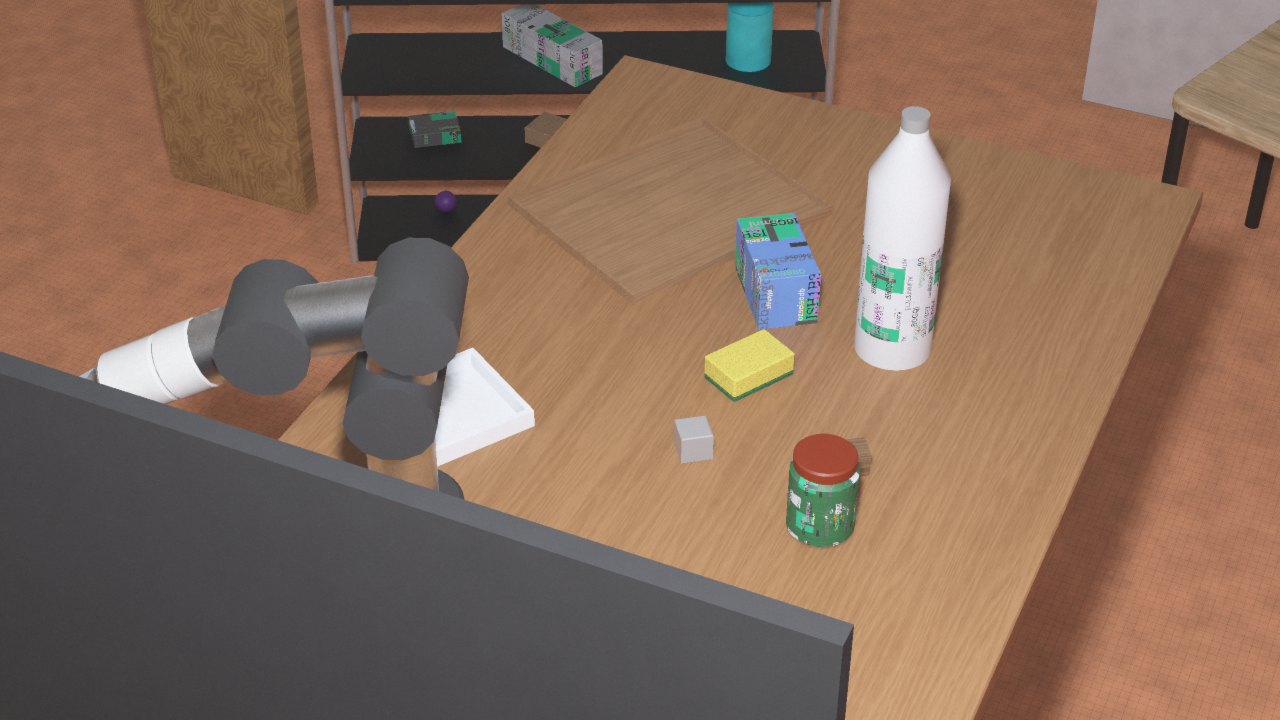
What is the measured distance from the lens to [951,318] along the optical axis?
2.450 m

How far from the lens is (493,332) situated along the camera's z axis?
2.425 metres

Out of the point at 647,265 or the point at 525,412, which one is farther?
the point at 647,265

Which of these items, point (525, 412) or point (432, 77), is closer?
point (525, 412)

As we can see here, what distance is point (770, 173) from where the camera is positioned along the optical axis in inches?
105.51

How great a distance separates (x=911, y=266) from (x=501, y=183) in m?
2.073

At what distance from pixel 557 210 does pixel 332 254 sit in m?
1.534

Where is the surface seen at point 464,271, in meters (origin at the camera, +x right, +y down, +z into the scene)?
(-0.168, -0.085, 2.017)

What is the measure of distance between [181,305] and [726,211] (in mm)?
1640

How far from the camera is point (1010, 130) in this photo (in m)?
4.423

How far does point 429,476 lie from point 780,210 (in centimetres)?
70.7

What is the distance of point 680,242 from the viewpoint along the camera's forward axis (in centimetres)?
256.1

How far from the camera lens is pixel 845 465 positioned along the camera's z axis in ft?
6.875

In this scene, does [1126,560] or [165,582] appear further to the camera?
[1126,560]

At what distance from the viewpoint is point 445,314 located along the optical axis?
1938mm

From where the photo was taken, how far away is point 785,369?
235.3 cm

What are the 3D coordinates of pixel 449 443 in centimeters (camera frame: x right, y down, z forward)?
(-20.3, 8.9, 224.0)
